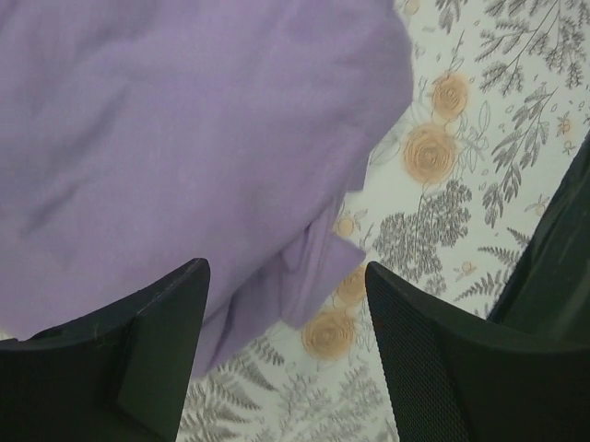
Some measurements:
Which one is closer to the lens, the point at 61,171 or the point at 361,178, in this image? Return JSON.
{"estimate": "point at 61,171"}
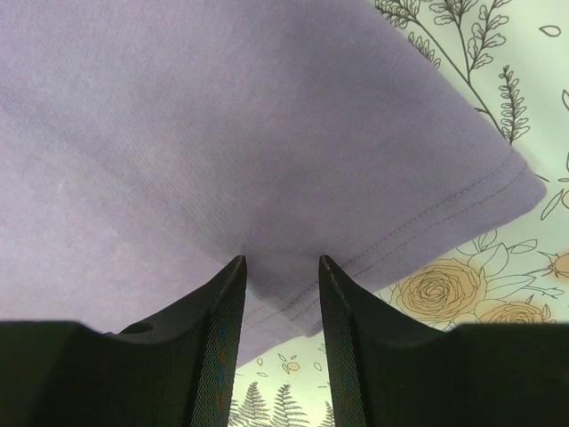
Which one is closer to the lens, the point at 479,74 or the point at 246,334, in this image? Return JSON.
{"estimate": "point at 479,74"}
